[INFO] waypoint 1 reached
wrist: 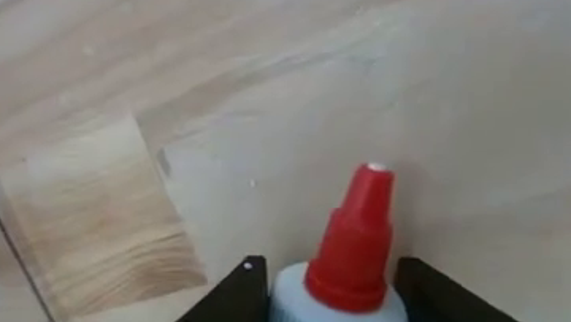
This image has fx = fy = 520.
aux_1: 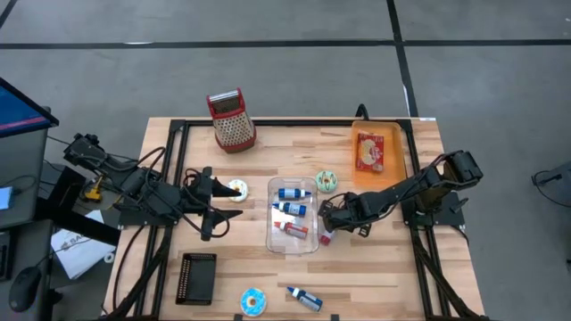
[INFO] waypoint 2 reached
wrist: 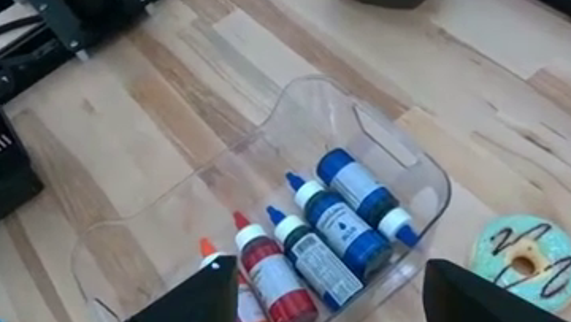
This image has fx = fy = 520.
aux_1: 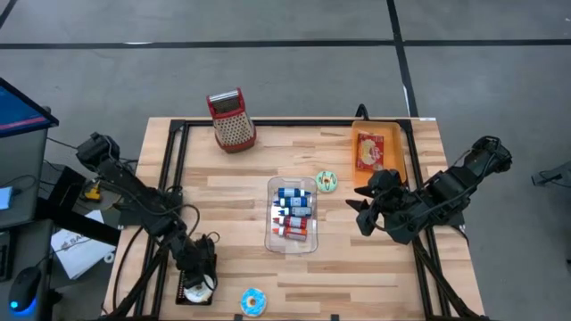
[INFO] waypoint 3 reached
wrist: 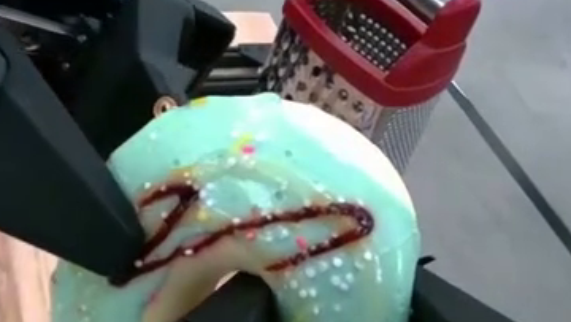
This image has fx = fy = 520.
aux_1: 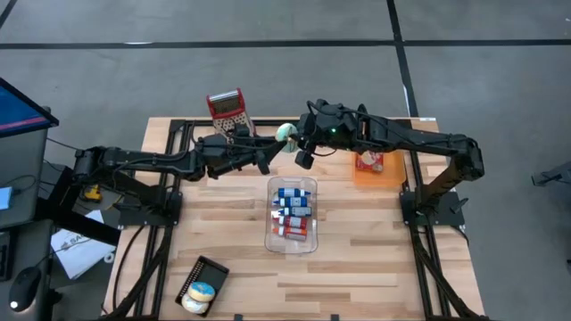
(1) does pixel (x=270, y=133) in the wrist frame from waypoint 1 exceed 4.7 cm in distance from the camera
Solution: yep
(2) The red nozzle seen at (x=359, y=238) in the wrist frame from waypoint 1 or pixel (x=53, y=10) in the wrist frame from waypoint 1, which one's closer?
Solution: The nearer one is the red nozzle seen at (x=359, y=238) in the wrist frame from waypoint 1.
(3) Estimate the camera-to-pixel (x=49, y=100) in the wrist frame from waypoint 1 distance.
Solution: Estimated at 12.4 cm.
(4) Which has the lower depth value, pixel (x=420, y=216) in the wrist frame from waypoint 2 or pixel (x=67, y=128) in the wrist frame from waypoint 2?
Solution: pixel (x=420, y=216) in the wrist frame from waypoint 2
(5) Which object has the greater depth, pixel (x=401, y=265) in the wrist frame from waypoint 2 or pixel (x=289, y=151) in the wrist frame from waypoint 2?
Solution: I think pixel (x=289, y=151) in the wrist frame from waypoint 2.
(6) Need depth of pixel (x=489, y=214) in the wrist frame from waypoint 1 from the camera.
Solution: Close to 10.5 cm.
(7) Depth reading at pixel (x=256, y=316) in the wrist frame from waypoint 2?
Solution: 40.5 cm, roughly.
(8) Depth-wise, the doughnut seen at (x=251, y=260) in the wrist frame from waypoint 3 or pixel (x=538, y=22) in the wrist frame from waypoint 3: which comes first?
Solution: The doughnut seen at (x=251, y=260) in the wrist frame from waypoint 3.
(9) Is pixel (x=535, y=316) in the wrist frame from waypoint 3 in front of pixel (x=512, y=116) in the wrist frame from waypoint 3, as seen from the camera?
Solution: yep
